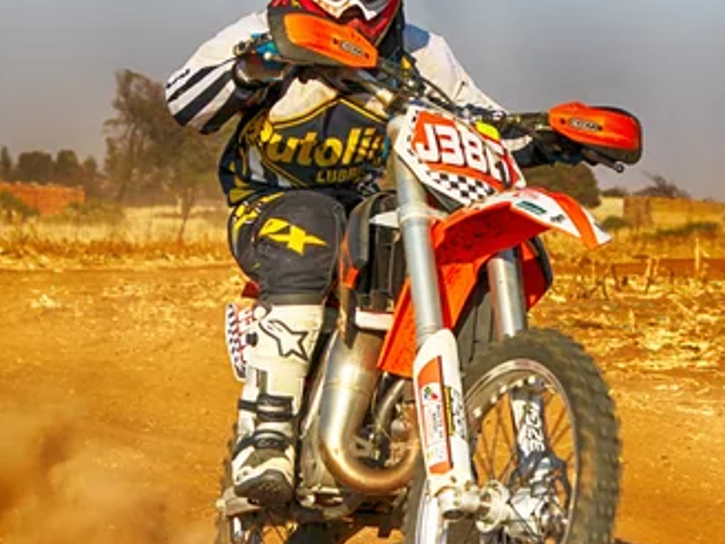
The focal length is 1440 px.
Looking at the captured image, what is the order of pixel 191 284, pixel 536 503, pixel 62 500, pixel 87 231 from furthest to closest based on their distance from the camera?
pixel 87 231 > pixel 191 284 > pixel 62 500 > pixel 536 503

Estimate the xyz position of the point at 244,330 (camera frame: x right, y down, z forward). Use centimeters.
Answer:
(-51, 25, 622)

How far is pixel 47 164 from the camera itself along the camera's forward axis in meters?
65.4

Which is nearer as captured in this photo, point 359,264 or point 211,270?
point 359,264

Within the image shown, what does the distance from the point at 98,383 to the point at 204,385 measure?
92 cm

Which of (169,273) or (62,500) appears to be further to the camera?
(169,273)

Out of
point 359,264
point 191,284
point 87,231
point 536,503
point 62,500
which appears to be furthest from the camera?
point 87,231

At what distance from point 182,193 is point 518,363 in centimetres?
4863

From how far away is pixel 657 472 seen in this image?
9.53 m

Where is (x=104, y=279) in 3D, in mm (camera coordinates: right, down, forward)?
(-3486, 104, 19661)

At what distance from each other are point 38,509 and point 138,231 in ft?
85.3

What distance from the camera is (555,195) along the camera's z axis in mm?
4454

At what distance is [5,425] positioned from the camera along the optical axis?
10589 millimetres

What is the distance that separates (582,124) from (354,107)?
1.05 metres

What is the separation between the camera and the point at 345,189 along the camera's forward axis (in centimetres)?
602

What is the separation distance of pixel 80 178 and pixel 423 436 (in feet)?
192

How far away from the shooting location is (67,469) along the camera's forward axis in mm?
9394

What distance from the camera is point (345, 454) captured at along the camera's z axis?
203 inches

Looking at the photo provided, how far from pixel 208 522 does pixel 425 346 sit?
3.98 metres

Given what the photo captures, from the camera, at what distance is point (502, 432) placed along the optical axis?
4.68 metres

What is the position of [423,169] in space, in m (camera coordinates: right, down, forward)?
(0.20, -0.33, 4.63)

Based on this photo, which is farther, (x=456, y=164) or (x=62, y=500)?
(x=62, y=500)

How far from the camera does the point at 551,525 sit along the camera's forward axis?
432 cm
